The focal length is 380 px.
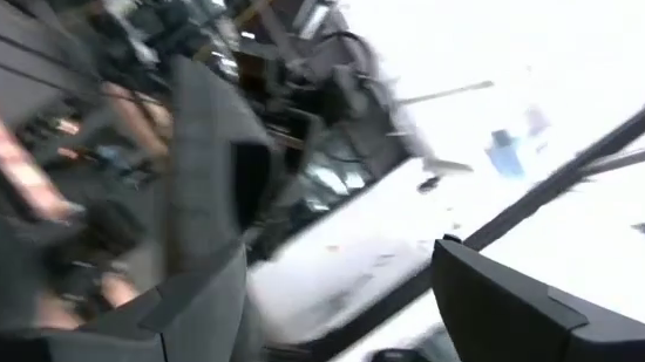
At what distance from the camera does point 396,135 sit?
5403 millimetres

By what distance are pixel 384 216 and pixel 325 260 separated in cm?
98.4

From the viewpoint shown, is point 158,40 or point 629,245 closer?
point 629,245

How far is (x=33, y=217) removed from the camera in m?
0.561

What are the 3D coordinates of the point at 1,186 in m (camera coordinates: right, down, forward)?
(-0.480, 0.009, 0.542)

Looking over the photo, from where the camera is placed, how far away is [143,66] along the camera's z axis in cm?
404.0

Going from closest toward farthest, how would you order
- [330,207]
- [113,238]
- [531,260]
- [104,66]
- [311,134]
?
[311,134] < [113,238] < [531,260] < [104,66] < [330,207]

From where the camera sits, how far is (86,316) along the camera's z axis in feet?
1.787

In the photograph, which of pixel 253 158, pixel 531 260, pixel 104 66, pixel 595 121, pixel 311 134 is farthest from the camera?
pixel 104 66

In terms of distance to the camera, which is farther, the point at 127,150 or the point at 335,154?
the point at 335,154

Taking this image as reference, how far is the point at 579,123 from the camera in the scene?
9.289ft

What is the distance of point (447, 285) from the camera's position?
9.6 centimetres

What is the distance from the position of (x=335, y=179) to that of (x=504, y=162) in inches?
102.30

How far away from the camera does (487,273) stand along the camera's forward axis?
0.268ft

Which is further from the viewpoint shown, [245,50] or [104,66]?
[104,66]

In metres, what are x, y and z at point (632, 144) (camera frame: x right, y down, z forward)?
(0.529, -0.062, 0.667)

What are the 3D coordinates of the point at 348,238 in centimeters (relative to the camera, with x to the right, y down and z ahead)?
(34.7, 77.0, 508.7)

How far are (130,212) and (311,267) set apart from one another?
15.188 feet

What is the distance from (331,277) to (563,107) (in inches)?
128.19

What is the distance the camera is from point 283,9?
469.0cm

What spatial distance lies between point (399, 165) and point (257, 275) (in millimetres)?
2454

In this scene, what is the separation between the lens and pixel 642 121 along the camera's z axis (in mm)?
671

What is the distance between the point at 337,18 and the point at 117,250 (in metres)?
4.706
